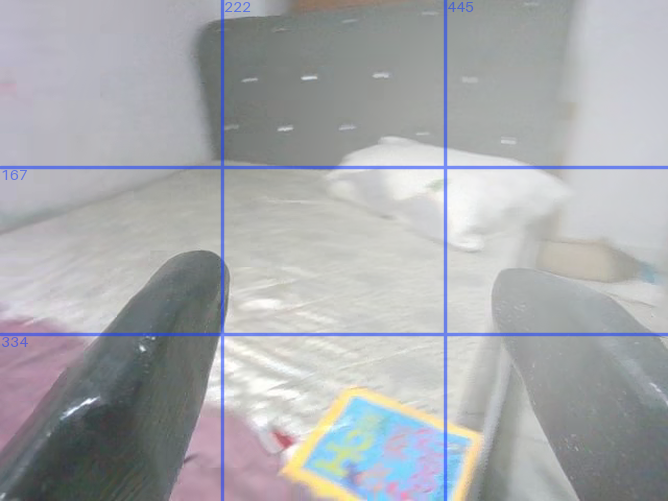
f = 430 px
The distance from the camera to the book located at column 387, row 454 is 48.4 centimeters.
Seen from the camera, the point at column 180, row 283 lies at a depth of 8.1 centimeters.
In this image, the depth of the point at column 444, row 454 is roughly 48.2 centimeters.
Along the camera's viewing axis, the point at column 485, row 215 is 96.4 centimeters out.
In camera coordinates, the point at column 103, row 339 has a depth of 6.5 centimeters.
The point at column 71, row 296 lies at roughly 86.0 centimeters from the camera.
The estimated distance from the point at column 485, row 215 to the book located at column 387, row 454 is 64.0 centimeters.
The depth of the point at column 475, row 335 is 68.5 centimeters.
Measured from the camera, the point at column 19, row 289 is 89.8 centimeters away.
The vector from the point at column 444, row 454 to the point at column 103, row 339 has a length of 49.7 centimeters.
